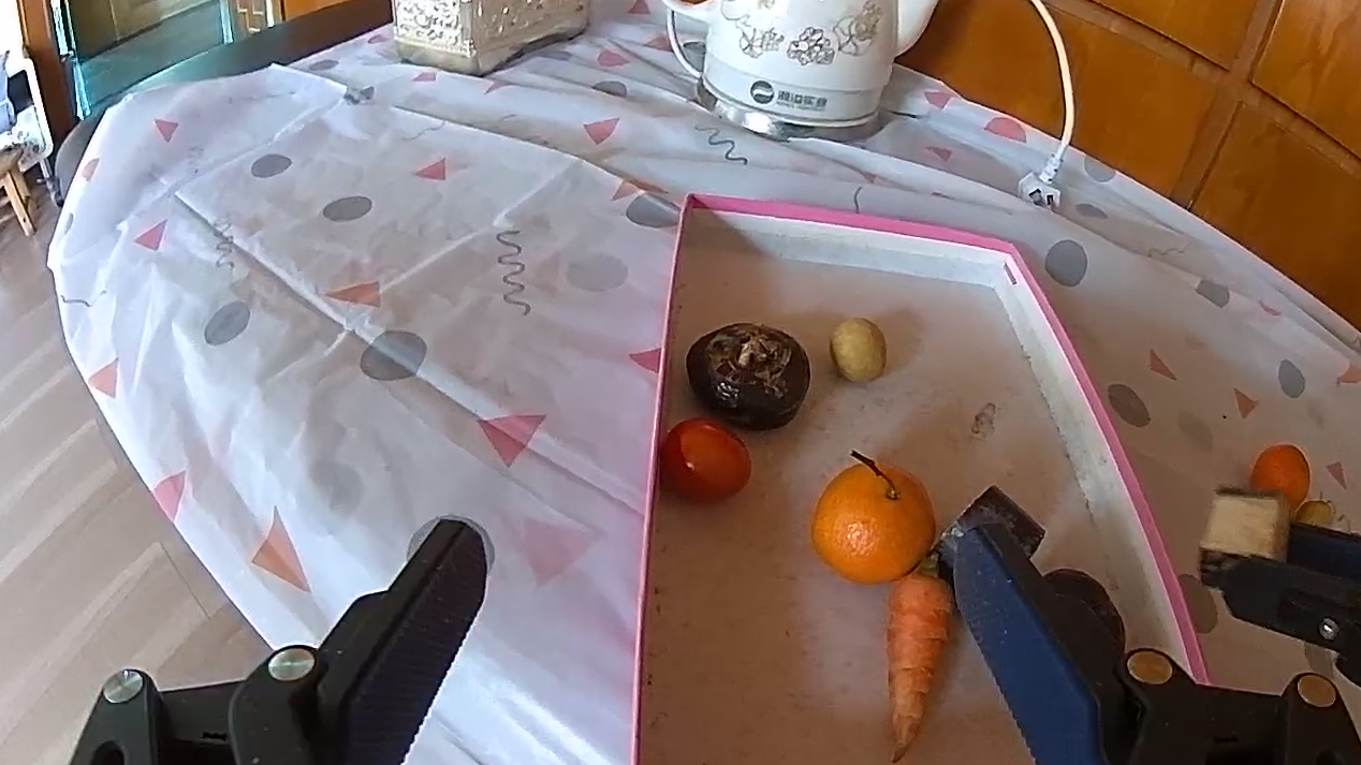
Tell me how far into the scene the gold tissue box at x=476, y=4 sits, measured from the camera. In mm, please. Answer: The gold tissue box at x=476, y=4 lies at roughly 467 millimetres from the camera.
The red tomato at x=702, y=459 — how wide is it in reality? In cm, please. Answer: The real-world width of the red tomato at x=702, y=459 is close to 3.1 centimetres.
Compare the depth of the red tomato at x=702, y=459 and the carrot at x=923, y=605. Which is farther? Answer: Measured from the camera, the farther of the red tomato at x=702, y=459 and the carrot at x=923, y=605 is the red tomato.
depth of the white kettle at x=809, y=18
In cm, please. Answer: From the lens, the white kettle at x=809, y=18 is about 41.7 centimetres away.
